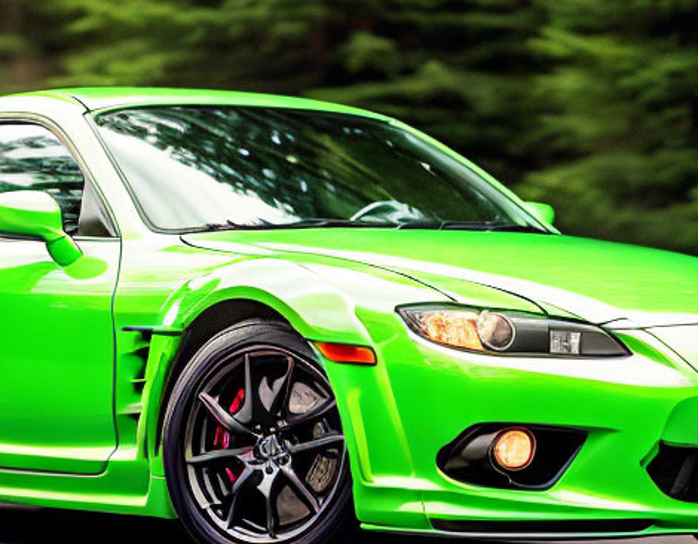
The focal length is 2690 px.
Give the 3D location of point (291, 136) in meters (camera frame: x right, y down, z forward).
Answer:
(-0.21, -0.49, 9.78)

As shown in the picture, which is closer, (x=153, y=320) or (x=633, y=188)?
(x=153, y=320)

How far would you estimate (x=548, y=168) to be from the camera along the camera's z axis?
21.9 m

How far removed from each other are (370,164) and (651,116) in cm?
872

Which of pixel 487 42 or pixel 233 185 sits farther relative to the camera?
pixel 487 42

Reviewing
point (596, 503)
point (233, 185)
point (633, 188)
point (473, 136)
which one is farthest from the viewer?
point (473, 136)

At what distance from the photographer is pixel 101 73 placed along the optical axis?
23842 millimetres

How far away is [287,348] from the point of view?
26.9 ft

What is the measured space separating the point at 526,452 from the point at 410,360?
0.43 metres

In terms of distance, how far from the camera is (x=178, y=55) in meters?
22.8

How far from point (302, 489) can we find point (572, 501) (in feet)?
2.89

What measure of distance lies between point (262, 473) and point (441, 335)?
0.80 metres

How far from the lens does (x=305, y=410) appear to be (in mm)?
8205

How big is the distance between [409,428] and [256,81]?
14.8 meters

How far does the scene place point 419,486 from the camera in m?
7.91

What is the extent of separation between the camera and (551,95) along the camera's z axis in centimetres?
2017

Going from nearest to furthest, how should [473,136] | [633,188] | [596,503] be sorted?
[596,503] < [633,188] < [473,136]

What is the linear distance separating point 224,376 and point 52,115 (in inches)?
64.6

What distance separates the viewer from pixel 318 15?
21.9 metres

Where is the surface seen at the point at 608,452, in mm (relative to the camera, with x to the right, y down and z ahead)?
(753, 524, 7846)

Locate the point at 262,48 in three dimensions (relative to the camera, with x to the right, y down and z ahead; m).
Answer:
(-0.73, -1.88, 22.61)

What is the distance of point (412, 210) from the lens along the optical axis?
956 cm
